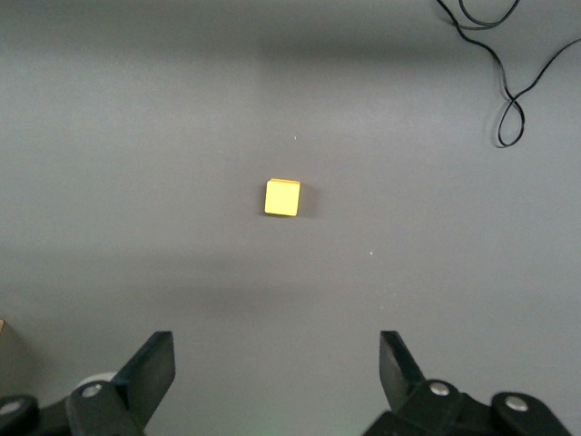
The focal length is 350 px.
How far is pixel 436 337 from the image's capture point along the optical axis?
2.056 ft

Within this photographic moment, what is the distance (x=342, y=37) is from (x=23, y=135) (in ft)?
1.852

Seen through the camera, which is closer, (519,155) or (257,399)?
(519,155)

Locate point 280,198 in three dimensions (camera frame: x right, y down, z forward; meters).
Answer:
(-0.020, -0.032, 0.547)

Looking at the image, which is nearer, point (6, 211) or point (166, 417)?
point (6, 211)

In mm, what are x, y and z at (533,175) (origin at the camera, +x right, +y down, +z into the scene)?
(395, -72, 572)

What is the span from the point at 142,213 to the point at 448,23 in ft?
1.934

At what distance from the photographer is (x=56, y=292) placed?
647mm

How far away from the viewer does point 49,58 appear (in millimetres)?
577

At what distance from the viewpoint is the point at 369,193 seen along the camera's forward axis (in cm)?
59.0

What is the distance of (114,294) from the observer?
64.2 cm

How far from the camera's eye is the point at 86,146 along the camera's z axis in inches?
23.56

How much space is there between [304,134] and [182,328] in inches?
16.25

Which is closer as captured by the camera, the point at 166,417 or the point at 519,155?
the point at 519,155

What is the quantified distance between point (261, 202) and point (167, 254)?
0.195 meters

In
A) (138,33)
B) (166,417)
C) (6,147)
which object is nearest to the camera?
(138,33)

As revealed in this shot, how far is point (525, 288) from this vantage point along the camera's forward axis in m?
0.605

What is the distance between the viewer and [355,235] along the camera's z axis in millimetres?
603

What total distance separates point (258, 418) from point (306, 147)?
516 mm

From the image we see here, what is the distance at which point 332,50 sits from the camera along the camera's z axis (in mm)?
555

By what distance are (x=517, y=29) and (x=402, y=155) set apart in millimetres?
255

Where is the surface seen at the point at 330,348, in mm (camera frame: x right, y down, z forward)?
(69, 235, 639)

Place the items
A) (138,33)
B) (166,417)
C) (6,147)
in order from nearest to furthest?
(138,33), (6,147), (166,417)
